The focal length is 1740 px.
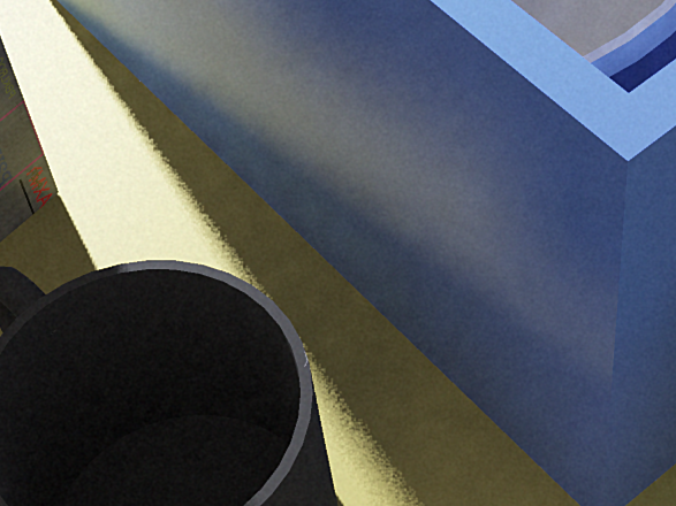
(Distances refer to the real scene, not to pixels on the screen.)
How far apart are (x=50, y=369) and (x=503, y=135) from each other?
15.2 centimetres

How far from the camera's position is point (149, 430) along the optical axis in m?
0.52

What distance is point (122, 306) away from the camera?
18.64 inches

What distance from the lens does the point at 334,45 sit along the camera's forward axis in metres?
0.45

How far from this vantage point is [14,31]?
2.062ft

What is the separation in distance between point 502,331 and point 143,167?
16.9cm

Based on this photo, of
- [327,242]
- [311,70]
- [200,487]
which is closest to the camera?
[311,70]

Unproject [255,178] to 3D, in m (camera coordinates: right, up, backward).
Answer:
(-0.027, 0.024, -0.569)

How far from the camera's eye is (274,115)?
1.697 feet

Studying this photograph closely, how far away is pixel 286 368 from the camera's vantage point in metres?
0.47

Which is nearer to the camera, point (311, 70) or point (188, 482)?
point (311, 70)

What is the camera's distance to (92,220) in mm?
576

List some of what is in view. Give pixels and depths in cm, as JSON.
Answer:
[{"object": "mug", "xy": [147, 407], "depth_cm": 51.7}]

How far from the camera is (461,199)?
0.44 m

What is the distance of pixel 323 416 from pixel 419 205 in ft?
0.30

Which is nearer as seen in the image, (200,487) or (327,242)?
(200,487)

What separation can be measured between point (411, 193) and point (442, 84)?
6.1 cm

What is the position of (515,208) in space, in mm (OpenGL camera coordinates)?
(43, 11, -416)
